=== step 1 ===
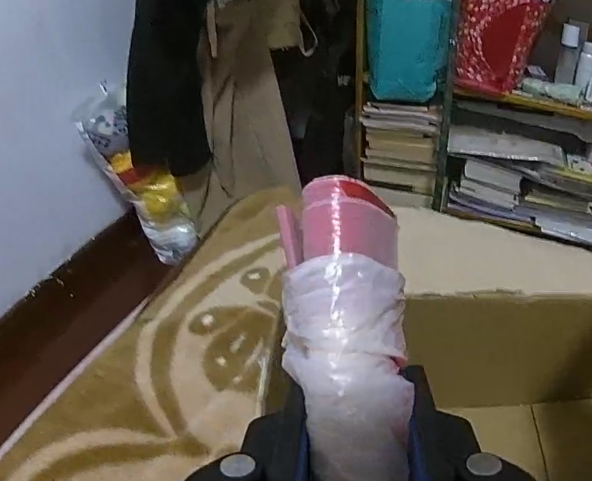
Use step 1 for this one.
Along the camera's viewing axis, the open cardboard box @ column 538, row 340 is 236mm out.
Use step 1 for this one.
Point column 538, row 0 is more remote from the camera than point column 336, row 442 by 660mm.
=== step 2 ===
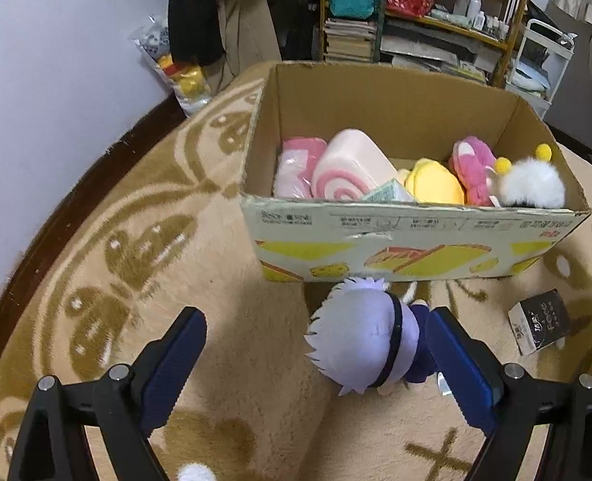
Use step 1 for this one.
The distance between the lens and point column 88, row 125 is 950mm.
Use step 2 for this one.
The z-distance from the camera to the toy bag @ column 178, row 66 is 853mm.
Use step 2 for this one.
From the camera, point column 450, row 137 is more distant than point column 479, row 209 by 123mm.
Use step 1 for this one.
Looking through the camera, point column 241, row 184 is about 1132mm away.
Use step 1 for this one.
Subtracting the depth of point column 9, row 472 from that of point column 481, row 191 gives 774mm.
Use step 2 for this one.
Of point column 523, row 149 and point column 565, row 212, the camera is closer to point column 565, row 212.
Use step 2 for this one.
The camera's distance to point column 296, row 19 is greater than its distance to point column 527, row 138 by 690mm.
